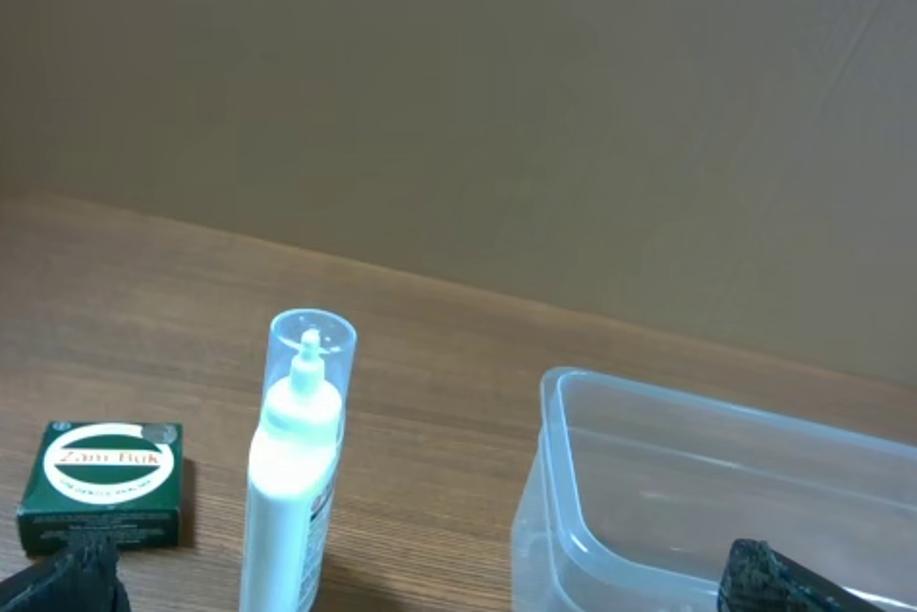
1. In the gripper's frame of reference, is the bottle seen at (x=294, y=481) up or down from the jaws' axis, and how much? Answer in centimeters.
down 5.9
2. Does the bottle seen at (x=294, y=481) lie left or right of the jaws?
left
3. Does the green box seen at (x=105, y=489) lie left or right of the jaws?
left
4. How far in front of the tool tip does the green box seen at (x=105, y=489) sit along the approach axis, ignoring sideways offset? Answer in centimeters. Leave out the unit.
15.0
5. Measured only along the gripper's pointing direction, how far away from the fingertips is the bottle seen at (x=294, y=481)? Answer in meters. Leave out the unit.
0.098
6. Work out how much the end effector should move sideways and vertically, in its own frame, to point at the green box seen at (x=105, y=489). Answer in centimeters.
left 14.1; down 10.5
